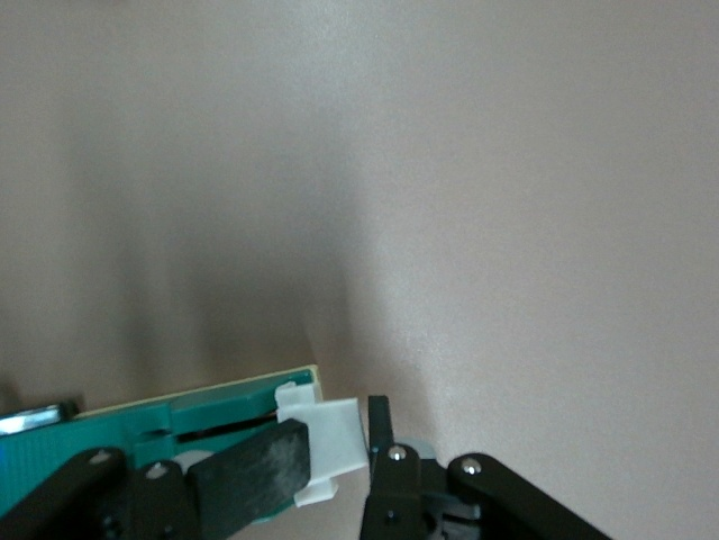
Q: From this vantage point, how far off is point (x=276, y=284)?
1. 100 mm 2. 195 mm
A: 2.
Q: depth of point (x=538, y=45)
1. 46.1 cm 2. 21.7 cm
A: 2.
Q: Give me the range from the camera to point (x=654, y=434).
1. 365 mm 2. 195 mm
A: 2.
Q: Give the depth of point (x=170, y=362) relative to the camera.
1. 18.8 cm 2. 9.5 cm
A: 1.
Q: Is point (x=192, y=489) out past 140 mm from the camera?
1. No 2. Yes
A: 1.
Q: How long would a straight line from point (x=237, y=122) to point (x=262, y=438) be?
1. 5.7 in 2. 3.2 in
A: 1.
